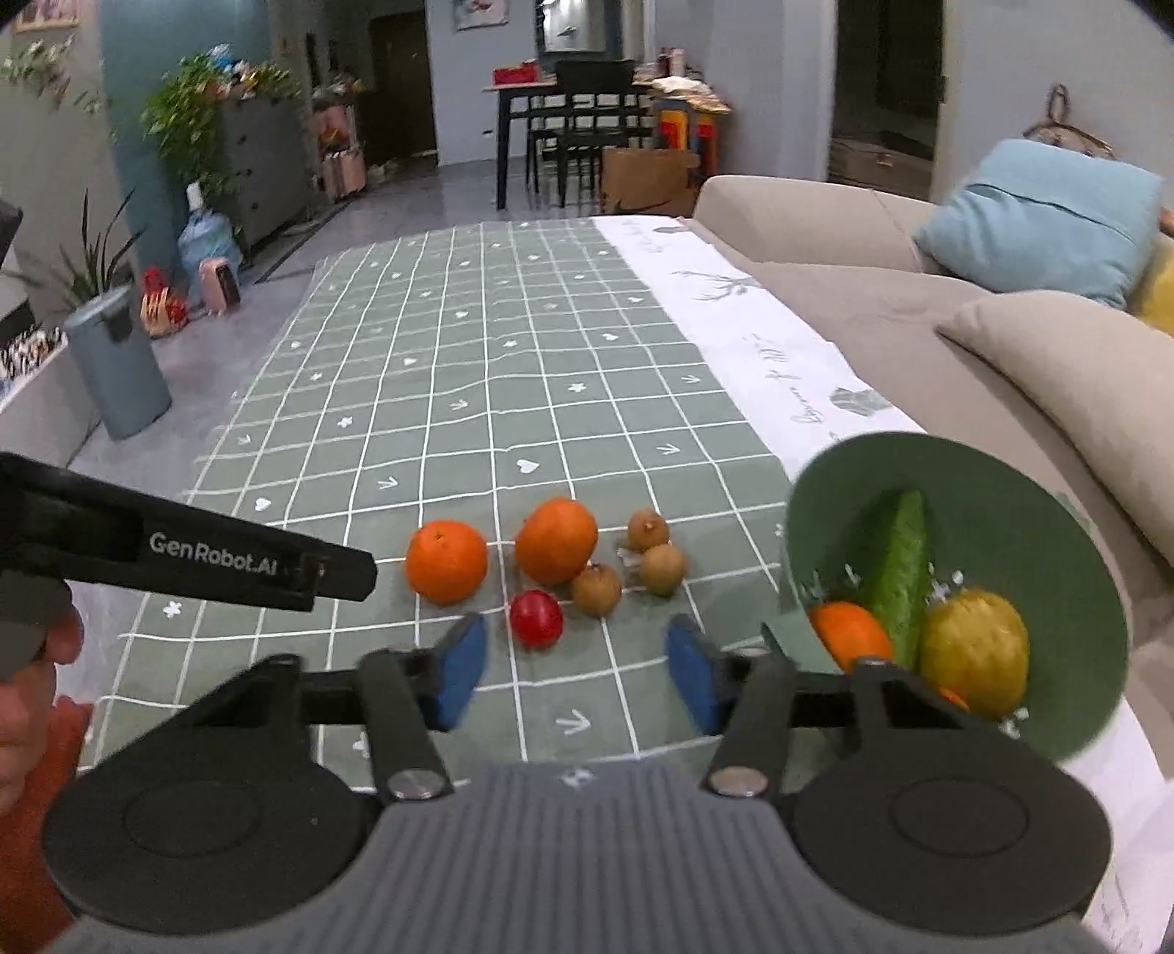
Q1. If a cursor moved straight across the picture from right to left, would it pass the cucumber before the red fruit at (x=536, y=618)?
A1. yes

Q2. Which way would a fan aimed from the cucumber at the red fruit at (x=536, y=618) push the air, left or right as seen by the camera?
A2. left

